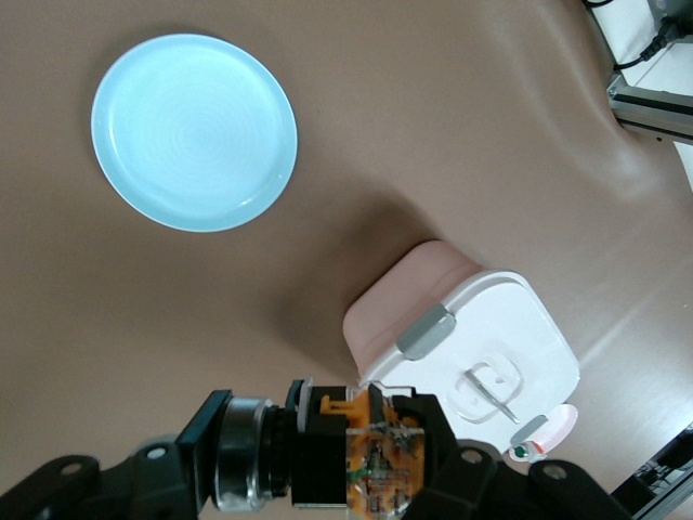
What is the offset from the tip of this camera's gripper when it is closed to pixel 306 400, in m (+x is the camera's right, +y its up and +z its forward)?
(-0.003, 0.019, -0.031)

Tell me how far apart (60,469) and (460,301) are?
15.19 inches

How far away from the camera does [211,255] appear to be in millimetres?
481

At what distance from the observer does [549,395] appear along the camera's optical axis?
0.59 metres

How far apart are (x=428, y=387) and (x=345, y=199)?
240 mm

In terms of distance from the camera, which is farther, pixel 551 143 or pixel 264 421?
pixel 551 143

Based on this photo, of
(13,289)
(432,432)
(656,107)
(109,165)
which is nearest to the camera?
(432,432)

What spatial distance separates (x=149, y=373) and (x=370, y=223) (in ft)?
1.11

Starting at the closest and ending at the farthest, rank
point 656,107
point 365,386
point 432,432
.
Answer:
point 432,432, point 365,386, point 656,107

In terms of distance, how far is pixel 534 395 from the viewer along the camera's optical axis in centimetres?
58.1

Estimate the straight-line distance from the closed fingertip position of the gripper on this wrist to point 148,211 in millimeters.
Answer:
339

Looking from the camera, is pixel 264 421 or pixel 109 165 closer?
pixel 264 421

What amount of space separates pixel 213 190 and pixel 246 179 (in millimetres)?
35

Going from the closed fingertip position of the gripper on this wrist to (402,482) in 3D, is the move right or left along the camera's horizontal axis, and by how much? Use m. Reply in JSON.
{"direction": "right", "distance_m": 0.026}

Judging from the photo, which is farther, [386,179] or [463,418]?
[463,418]

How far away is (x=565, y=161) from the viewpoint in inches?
23.49

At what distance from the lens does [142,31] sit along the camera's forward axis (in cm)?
35.8

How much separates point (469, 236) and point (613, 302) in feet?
1.39

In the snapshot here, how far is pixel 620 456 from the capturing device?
4.052 ft

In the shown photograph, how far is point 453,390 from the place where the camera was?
508 mm

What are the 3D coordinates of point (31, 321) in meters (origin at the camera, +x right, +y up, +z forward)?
(-0.341, -0.061, 0.446)

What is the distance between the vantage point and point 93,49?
0.35 m

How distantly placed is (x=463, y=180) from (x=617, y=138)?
0.849ft

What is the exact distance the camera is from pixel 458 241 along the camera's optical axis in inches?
23.58

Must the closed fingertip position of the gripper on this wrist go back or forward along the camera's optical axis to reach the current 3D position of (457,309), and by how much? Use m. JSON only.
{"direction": "forward", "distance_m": 0.274}

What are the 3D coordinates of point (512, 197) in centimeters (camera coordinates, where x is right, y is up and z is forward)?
(23.1, 9.5, 59.5)

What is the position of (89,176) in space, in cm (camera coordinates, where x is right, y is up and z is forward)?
(-24.9, 8.5, 39.8)
